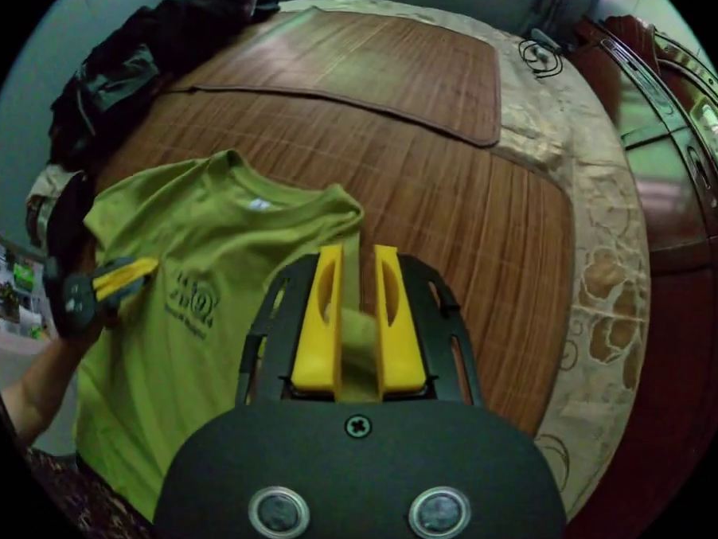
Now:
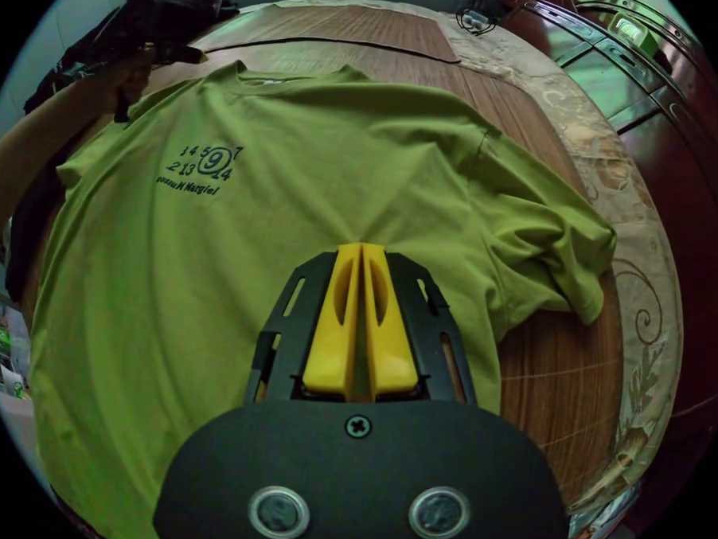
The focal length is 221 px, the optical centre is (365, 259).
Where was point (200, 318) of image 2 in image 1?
[202, 422]
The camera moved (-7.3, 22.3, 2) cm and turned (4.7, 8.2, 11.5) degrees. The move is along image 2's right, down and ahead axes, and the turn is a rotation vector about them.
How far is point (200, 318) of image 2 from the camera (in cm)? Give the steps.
Match in image 1: (202, 422)
Lens distortion: too large to triangulate
Depth ≈ 12.6 cm
